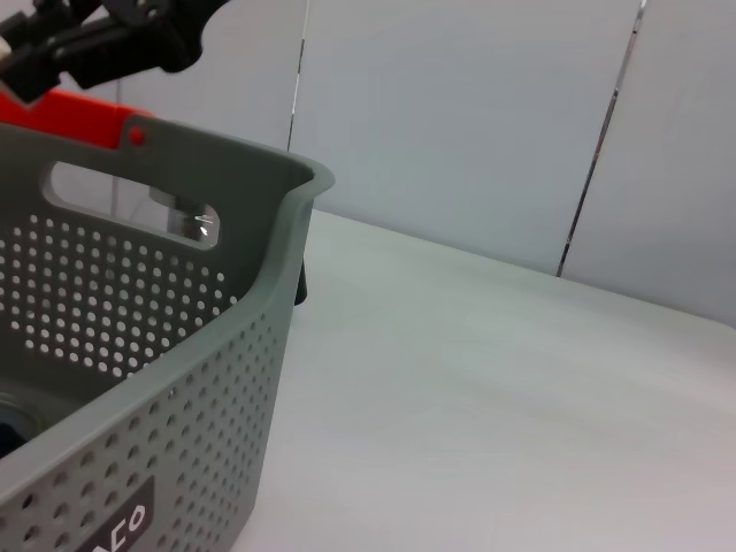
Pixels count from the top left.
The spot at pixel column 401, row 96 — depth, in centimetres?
about 86cm
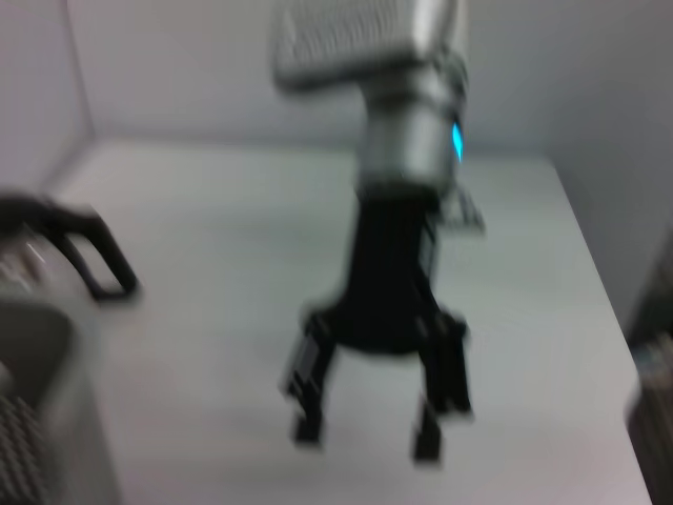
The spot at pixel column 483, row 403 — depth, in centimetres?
about 46cm
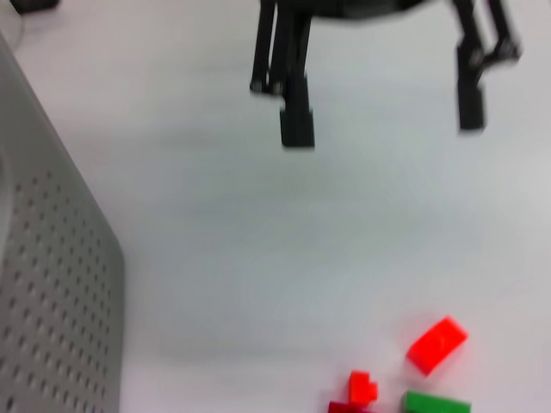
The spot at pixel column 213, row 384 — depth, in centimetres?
about 28cm
